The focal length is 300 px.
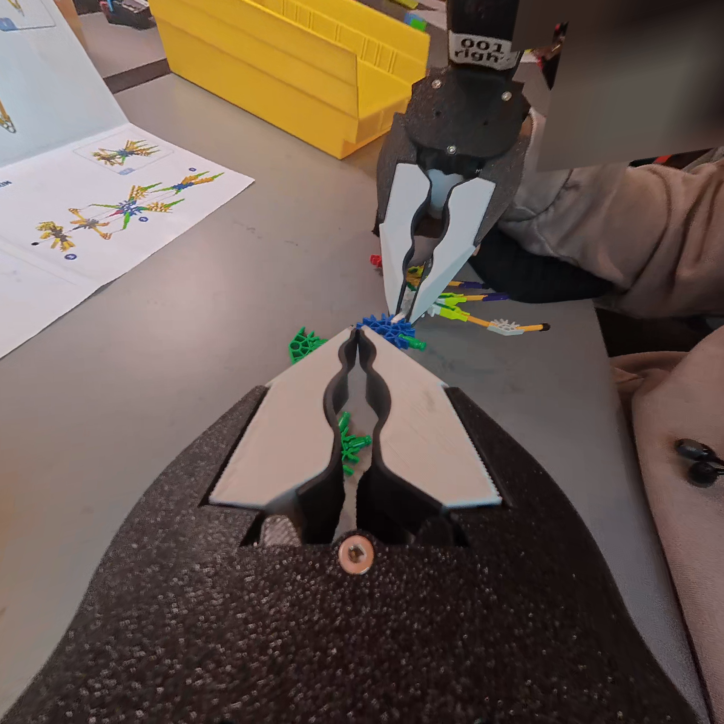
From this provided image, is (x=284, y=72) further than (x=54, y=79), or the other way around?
(x=284, y=72)

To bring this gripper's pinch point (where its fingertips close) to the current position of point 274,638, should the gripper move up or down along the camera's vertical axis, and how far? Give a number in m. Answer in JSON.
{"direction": "down", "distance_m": 0.053}

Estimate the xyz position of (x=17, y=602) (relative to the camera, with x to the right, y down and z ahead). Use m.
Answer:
(-0.138, 0.096, 0.122)

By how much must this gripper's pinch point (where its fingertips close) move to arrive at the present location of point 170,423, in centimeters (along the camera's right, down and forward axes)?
(-10.7, 4.9, 1.8)

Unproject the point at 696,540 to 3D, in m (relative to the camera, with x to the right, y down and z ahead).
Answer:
(0.193, 0.103, 0.175)

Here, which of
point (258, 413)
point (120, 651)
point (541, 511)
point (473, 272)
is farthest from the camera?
point (473, 272)

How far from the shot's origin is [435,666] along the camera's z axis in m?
0.041

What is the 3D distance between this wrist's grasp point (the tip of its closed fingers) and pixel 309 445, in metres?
0.085

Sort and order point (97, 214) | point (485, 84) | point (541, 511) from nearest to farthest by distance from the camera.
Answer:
1. point (541, 511)
2. point (485, 84)
3. point (97, 214)

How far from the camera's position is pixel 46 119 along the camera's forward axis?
26.0 centimetres

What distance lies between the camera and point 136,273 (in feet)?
0.720

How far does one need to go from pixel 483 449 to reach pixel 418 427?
0.017m

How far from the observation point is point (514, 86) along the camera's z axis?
186mm

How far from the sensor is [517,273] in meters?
0.300

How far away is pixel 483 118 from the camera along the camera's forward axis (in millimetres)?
189

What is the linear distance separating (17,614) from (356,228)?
33.0 cm

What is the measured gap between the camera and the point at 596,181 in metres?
0.267

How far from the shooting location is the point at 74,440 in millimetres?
156

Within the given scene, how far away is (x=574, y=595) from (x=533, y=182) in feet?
1.036

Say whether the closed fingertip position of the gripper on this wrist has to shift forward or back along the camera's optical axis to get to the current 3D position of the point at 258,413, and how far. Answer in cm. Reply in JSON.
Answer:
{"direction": "back", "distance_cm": 6.6}

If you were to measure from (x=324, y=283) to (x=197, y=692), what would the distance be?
0.802 ft

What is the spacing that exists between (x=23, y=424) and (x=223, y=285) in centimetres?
13.6

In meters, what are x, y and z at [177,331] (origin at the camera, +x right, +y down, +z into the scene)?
(-0.123, -0.020, 0.202)

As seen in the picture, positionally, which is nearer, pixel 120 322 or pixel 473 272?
pixel 120 322

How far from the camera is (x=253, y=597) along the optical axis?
0.047 metres

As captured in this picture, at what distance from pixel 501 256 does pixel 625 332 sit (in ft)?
0.648

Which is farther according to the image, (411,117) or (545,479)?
(411,117)
